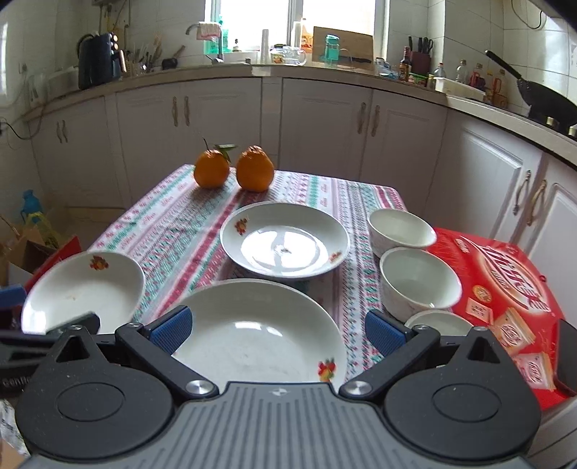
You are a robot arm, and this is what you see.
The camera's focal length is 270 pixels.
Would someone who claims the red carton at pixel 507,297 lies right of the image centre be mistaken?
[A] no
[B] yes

A

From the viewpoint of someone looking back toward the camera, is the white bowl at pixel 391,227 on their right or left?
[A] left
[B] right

A

